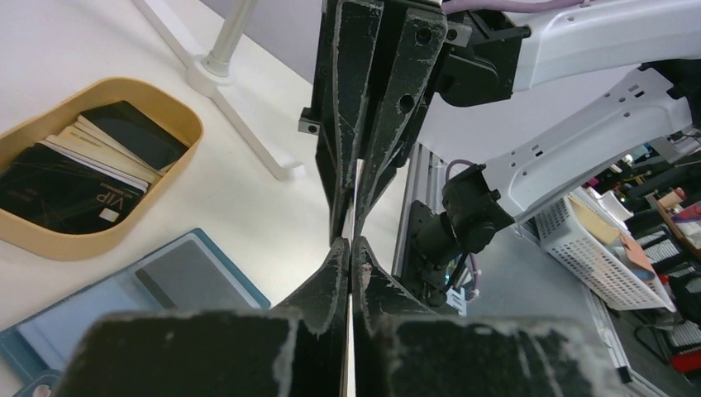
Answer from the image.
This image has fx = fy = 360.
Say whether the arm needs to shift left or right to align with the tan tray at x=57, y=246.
left

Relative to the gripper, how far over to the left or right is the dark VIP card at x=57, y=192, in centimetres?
22.4 centimetres left

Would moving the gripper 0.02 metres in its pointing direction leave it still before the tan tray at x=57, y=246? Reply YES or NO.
YES

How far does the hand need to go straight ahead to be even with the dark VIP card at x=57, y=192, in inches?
roughly 3.8 inches

